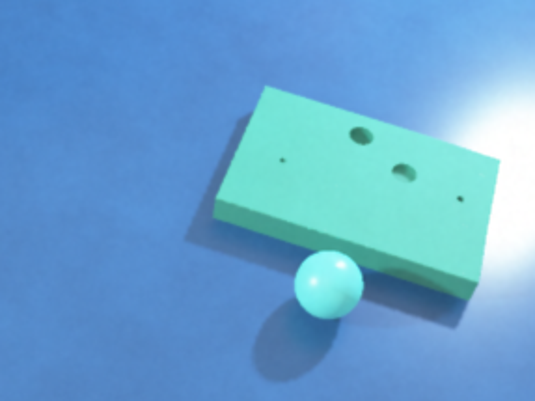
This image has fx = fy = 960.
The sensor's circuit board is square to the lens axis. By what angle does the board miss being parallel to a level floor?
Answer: 40 deg.
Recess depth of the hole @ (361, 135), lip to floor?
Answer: 0.4 inches.
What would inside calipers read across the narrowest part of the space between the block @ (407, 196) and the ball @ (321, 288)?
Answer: 0.7 inches.
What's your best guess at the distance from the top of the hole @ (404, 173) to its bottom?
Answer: 0.2 inches.
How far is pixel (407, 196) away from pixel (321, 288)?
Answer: 4.5 inches.
